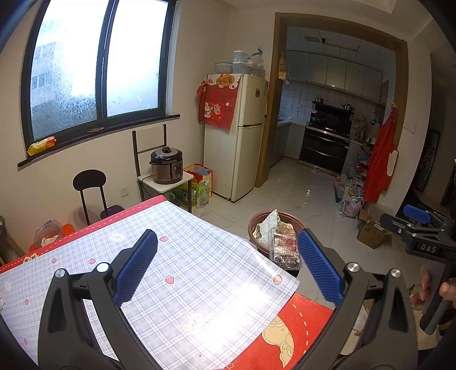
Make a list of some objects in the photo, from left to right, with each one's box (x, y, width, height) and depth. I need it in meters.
black folding chair: [73, 169, 51, 56], 0.823 m
white chair: [132, 124, 62, 89], 1.456 m
electric pressure cooker: [149, 145, 34, 39], 1.305 m
white refrigerator: [203, 74, 65, 128], 1.767 m
clear plastic food container: [232, 62, 18, 12], 1.396 m
clear plastic food container: [233, 50, 16, 13], 1.344 m
brown plastic bucket: [248, 211, 57, 47], 0.715 m
black oven: [299, 126, 50, 48], 2.897 m
black oven: [310, 102, 43, 35], 3.012 m
cardboard box: [357, 209, 34, 40], 1.383 m

